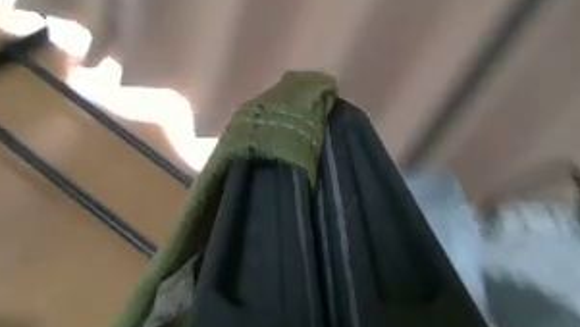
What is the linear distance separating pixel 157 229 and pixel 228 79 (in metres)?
0.287

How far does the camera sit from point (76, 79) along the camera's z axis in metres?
1.217

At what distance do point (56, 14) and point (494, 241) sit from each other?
0.983m

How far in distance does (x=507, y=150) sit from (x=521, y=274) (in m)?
0.174

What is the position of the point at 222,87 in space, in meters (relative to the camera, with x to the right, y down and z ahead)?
(-0.118, -0.135, 1.101)

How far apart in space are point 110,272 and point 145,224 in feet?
0.365

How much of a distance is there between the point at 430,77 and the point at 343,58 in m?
0.126

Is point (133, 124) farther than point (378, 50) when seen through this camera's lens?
Yes

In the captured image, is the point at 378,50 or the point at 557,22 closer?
the point at 557,22

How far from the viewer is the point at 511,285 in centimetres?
83.2

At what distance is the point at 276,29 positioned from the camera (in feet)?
3.312

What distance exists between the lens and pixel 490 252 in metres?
0.747

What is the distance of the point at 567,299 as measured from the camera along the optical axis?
32.56 inches

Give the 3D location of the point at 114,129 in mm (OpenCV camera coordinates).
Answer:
(-328, -64, 1166)

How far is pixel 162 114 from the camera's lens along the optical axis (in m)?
1.228

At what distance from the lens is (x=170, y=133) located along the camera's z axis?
121.2 cm

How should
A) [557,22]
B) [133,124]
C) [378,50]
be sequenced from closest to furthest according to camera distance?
[557,22], [378,50], [133,124]

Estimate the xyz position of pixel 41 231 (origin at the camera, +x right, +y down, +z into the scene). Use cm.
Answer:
(-40.1, 11.0, 100.2)

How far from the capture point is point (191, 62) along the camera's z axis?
3.787ft

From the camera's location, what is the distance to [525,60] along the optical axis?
2.631 ft

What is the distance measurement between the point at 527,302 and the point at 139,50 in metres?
0.774

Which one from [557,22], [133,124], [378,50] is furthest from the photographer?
[133,124]
